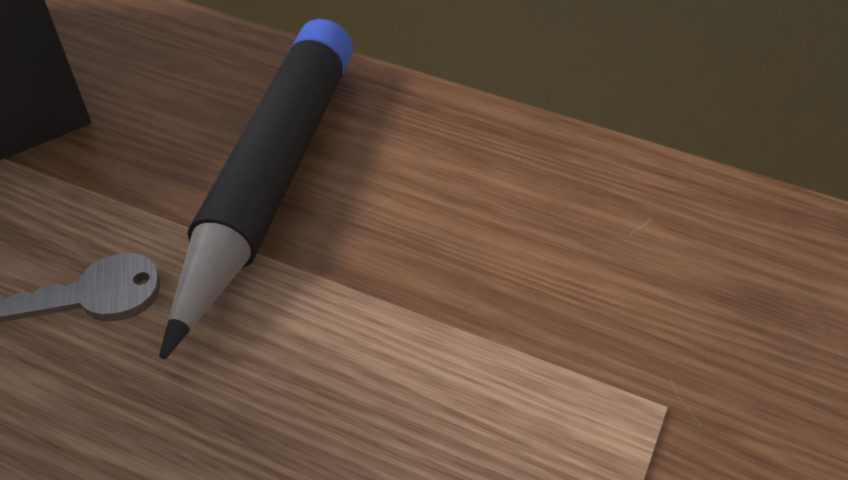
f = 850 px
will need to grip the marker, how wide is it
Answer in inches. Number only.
0.7

